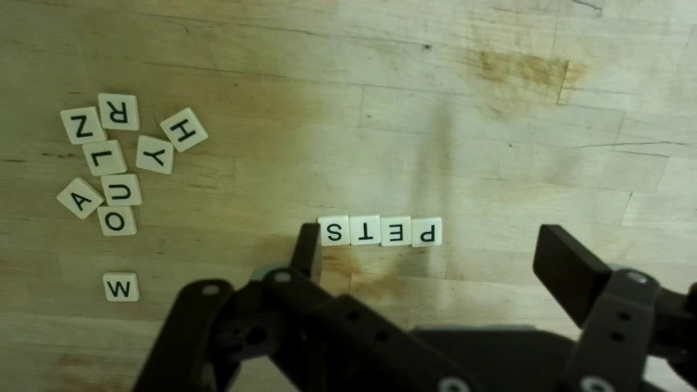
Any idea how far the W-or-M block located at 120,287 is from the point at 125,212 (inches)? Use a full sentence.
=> The vector from the W-or-M block located at 120,287 to the point at 125,212 has a length of 2.0 in.
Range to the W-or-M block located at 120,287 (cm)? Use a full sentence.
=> The distance from the camera to the W-or-M block located at 120,287 is 25.0 cm.
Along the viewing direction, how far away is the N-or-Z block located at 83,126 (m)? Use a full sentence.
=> The distance between the lens and the N-or-Z block located at 83,126 is 0.215 m.
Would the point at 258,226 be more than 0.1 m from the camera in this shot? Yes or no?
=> yes
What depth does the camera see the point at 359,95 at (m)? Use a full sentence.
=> The distance between the lens and the point at 359,95 is 0.218 m.
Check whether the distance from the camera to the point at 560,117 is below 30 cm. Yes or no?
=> yes
